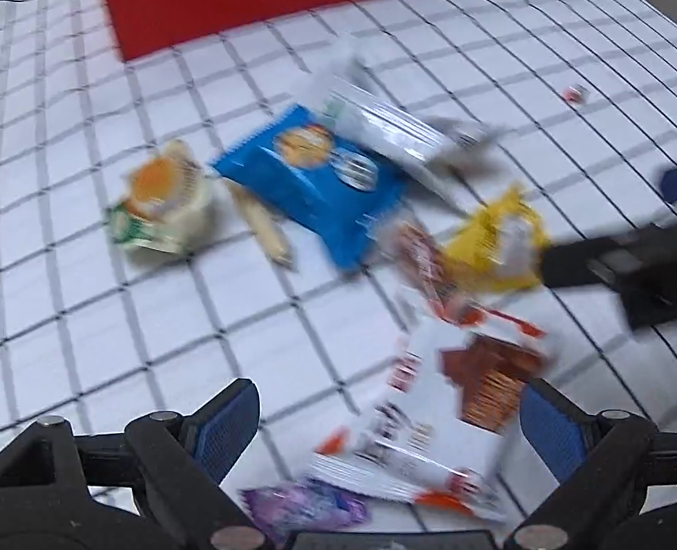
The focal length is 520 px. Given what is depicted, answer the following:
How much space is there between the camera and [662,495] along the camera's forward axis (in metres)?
0.18

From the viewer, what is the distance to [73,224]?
0.27 m

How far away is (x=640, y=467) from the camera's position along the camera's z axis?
0.07 metres

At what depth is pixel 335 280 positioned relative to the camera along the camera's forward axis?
249mm

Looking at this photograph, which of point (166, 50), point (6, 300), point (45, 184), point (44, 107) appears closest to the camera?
point (6, 300)

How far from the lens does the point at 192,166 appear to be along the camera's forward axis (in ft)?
0.83

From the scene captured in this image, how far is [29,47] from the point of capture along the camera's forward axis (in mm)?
379

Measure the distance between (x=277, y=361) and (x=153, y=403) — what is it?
0.06 metres

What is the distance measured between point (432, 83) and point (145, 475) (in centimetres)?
31.4

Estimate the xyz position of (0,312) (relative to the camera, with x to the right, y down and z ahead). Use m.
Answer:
(-0.186, 0.021, 0.239)

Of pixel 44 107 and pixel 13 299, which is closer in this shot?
pixel 13 299

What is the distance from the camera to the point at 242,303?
0.24m

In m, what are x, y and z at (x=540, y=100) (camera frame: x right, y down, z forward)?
(0.138, -0.121, 0.324)

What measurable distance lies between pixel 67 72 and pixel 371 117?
268 millimetres

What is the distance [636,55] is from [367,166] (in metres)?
0.30

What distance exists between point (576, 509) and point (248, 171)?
211 mm

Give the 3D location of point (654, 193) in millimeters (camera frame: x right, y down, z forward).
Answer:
(198, -51, 279)

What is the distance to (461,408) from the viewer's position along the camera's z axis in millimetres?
186

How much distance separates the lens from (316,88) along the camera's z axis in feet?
0.92

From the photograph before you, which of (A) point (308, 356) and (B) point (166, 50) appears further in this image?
(B) point (166, 50)

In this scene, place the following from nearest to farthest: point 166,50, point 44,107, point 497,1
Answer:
point 44,107, point 166,50, point 497,1

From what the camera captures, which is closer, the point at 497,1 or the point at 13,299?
the point at 13,299

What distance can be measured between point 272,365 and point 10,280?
162 millimetres
